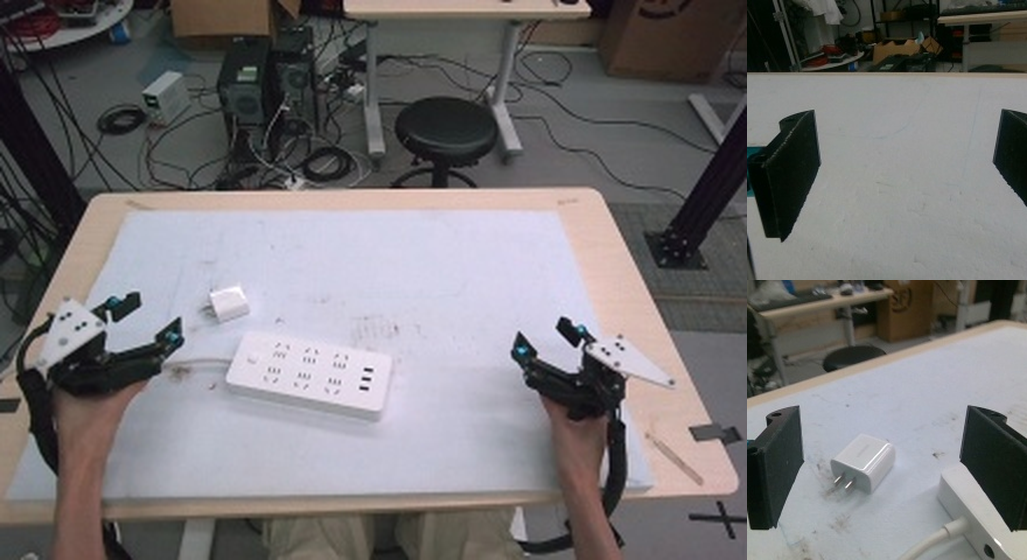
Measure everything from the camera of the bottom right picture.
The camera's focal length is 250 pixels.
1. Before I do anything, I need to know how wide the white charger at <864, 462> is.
Roughly 5.8 centimetres
